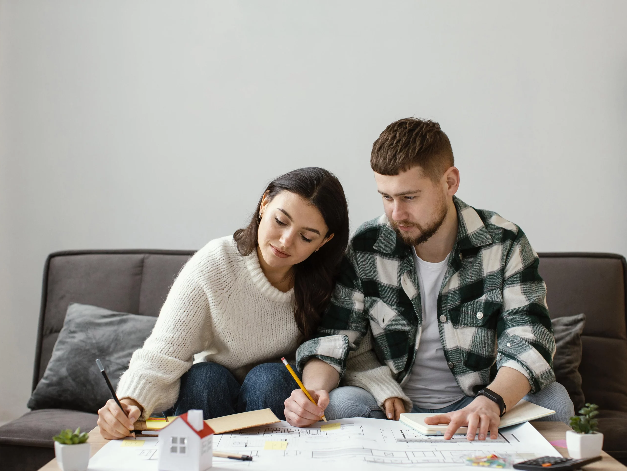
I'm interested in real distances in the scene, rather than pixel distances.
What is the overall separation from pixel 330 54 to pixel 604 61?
1.08 metres

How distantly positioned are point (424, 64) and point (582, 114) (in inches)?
25.4

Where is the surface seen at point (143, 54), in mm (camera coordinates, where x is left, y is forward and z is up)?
(723, 2330, 767)

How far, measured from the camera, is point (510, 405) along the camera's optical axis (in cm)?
119

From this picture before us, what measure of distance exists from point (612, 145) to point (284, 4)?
4.70ft

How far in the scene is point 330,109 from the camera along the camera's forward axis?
88.9 inches

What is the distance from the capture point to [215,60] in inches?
90.5

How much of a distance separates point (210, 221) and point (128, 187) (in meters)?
0.38

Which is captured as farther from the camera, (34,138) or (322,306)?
(34,138)

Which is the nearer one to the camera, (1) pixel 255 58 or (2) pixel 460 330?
(2) pixel 460 330

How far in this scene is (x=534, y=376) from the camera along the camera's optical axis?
1.25 meters

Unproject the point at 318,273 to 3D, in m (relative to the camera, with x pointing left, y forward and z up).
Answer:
(-0.01, 1.52, -0.10)

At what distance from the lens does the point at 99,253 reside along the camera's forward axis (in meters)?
2.03

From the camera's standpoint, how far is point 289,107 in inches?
89.4

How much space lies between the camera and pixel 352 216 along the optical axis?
227cm

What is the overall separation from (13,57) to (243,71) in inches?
39.6

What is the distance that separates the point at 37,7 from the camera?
2357 millimetres

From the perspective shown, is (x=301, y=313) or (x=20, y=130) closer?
(x=301, y=313)

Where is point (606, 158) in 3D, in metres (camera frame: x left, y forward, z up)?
(-1.15, 2.15, 0.30)

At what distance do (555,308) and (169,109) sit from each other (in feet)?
5.53

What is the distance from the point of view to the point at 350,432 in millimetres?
1075
